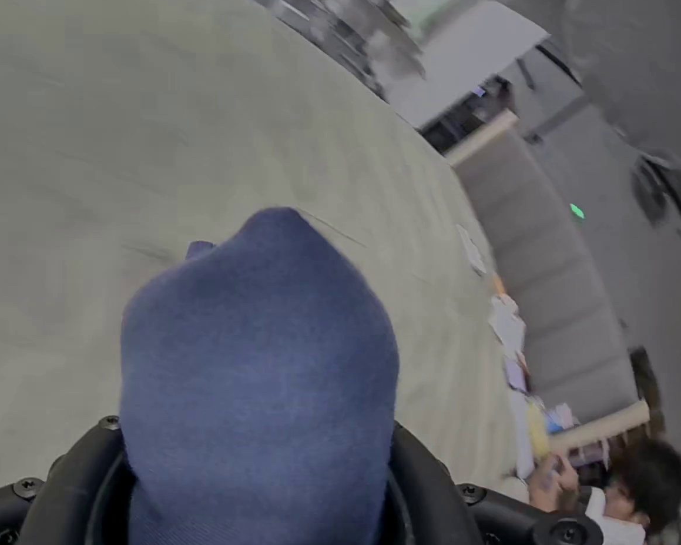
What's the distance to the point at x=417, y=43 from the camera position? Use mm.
Approx. 3199 mm

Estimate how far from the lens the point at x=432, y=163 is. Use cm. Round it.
Approx. 118 cm

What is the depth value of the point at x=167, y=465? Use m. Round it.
Approx. 0.06 m

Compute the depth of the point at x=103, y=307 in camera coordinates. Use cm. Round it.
Approx. 17 cm

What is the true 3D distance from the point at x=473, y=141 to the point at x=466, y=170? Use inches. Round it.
Approx. 6 in

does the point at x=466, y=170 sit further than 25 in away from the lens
Yes

